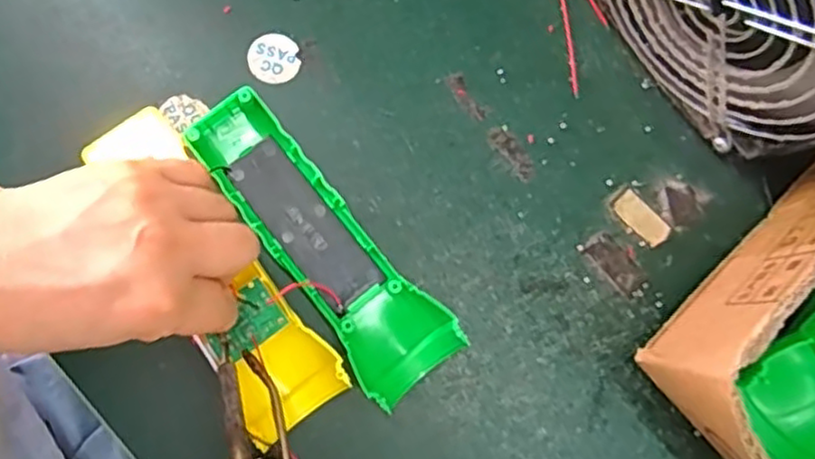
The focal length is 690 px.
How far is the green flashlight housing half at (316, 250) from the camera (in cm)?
33.3
